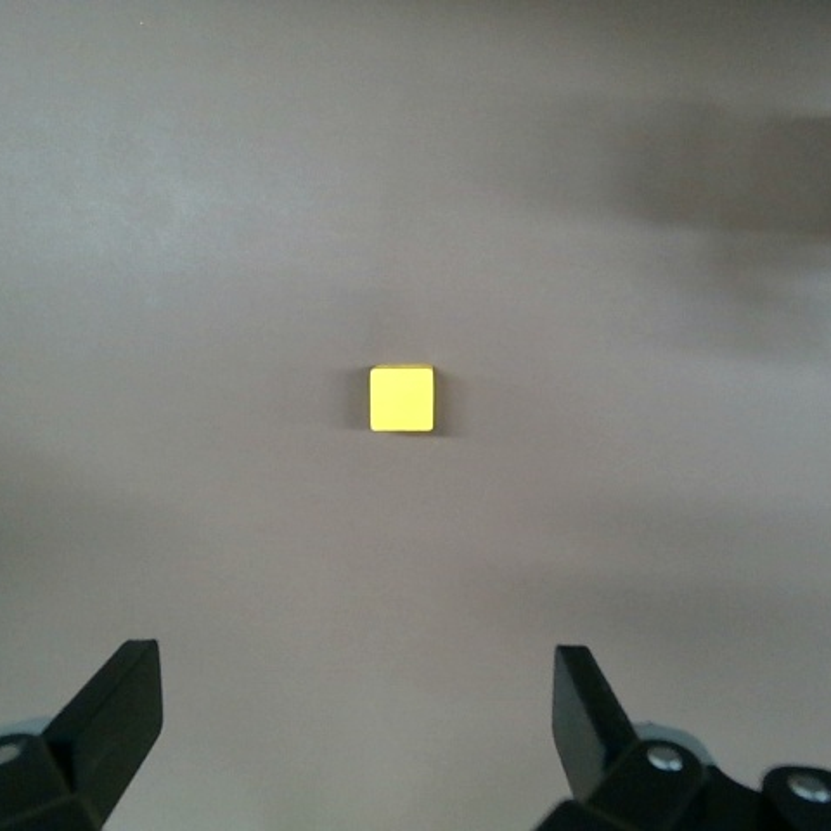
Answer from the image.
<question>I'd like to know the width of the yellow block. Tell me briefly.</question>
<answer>0.049 meters wide.</answer>
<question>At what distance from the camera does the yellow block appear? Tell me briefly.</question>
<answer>Depth: 0.524 meters.</answer>
